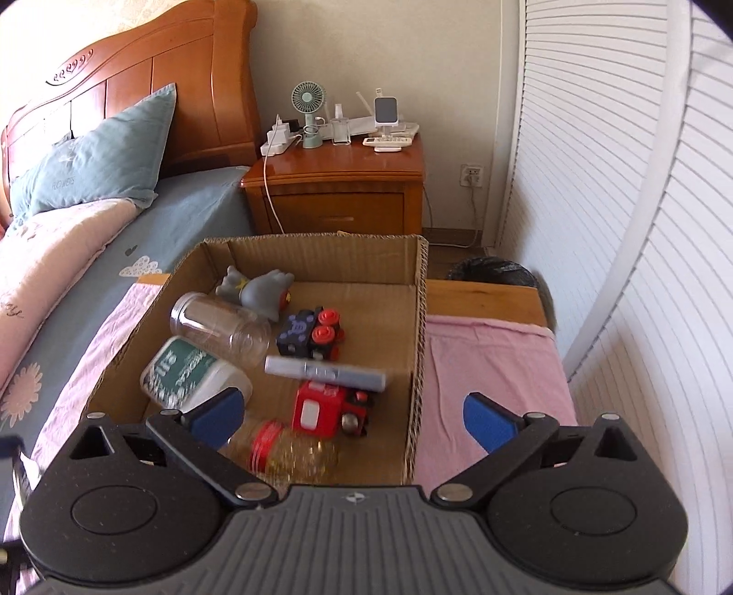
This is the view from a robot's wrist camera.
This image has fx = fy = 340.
### Is the red toy train at column 328, row 410 more remote from the camera than the box at column 419, row 321? Write 1 for yes and 0 for no.
0

### Distance of the bed at column 69, row 256 from the lens?
about 58.2 cm

### In this photo, does the grey toy at column 257, row 293 lie less than 58 cm from the point the shot was taken from? Write 1 for yes and 0 for no.
1

### Farther one, the point at column 262, row 30 or the point at column 305, row 377?
the point at column 262, row 30

### i need the depth for the wooden nightstand at column 339, row 188
about 81.2 cm

### distance from camera to the point at column 482, row 232?
about 128.3 cm

### Depth to the point at column 122, row 327, please.
about 37.6 cm

